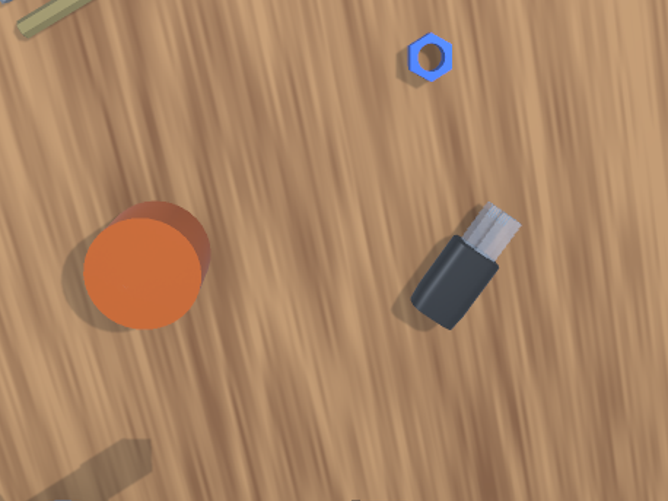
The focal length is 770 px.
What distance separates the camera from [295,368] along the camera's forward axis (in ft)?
0.874

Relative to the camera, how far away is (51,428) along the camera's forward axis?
0.269m

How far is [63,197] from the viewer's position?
0.248 m

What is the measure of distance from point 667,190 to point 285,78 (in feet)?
0.433

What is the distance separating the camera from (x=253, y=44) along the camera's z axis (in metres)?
0.237

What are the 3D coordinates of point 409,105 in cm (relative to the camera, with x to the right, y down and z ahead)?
(2.4, -4.6, 24.4)

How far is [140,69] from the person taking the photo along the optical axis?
23.8 cm

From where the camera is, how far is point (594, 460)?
281 millimetres

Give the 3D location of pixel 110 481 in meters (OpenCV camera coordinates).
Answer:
(-0.078, 0.081, 0.275)

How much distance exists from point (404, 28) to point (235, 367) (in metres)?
0.126

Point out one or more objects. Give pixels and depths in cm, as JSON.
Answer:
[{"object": "nut", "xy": [444, 62], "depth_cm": 23.4}, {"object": "cylinder", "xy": [148, 265], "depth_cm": 22.9}, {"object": "plug", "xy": [464, 268], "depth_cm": 24.4}]

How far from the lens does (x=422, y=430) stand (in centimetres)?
27.5

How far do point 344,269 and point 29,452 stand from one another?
0.126 m

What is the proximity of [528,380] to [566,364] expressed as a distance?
0.014m

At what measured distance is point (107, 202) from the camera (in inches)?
9.78
